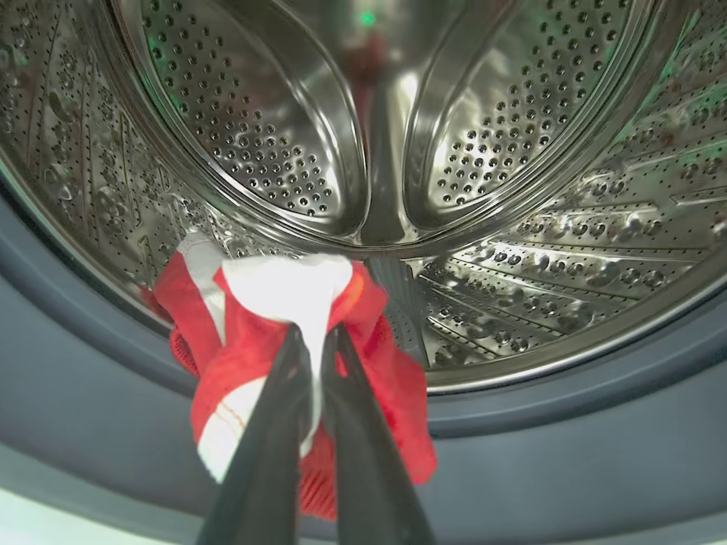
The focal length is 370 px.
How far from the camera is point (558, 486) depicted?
6.49 inches

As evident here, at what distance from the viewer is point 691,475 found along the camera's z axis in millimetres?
141

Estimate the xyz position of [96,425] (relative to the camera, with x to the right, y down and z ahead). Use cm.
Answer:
(-10.0, 5.8, 12.8)

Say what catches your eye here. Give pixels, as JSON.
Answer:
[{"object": "steel drum", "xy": [525, 152]}]

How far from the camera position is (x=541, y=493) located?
0.541 ft

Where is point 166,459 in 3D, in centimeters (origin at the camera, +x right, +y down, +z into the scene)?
(-8.0, 7.6, 14.2)

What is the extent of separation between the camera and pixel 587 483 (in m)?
0.160

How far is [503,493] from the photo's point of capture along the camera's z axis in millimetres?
173

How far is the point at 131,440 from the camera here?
0.444ft

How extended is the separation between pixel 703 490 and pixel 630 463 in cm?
2.5

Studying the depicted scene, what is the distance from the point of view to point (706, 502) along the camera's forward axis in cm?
13.2

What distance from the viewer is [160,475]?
13.6 cm
